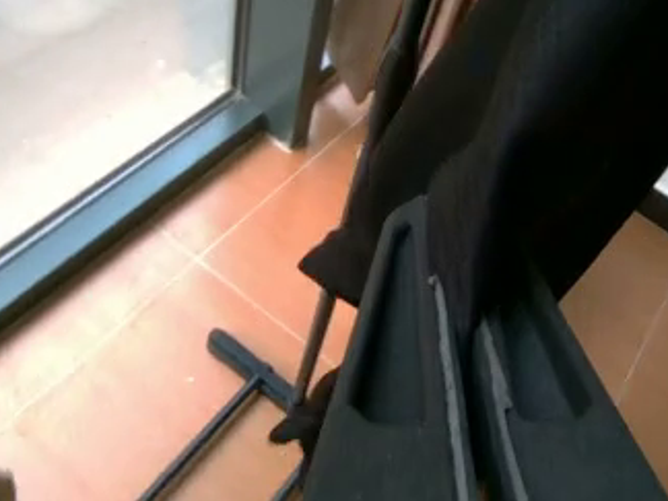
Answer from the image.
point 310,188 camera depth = 1.50 meters
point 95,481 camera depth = 1.09 meters
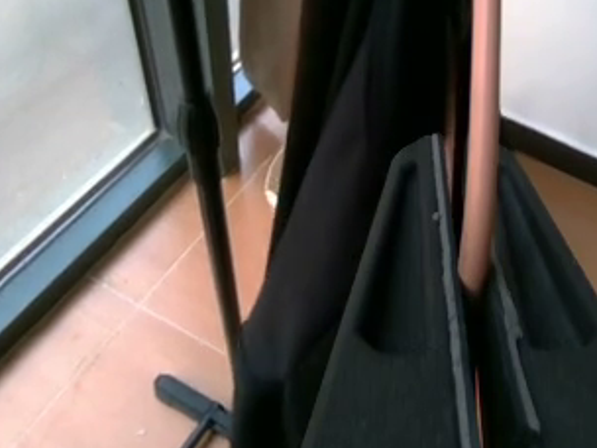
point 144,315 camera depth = 1.32 meters
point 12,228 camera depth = 1.33 meters
